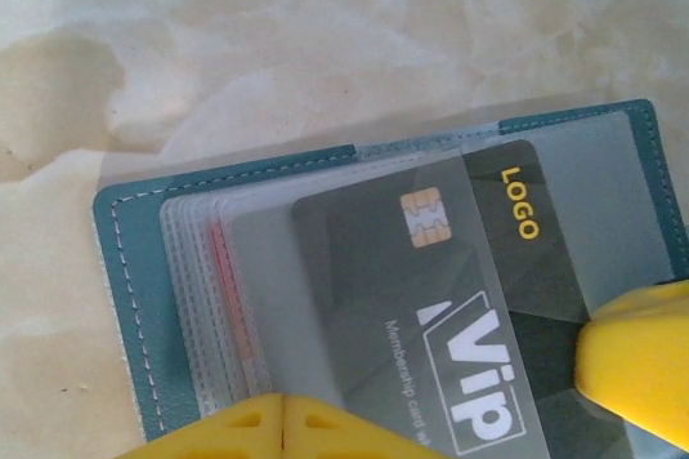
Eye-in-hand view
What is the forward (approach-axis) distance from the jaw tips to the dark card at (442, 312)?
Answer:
0.017 m.
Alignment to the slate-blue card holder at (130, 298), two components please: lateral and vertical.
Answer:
I'd say 0.030 m left and 0.018 m up.
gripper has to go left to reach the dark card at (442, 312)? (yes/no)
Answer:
No
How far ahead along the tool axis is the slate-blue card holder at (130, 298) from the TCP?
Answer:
Roughly 0.014 m.
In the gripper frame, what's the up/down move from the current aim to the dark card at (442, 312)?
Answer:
Estimate: 0.013 m up.
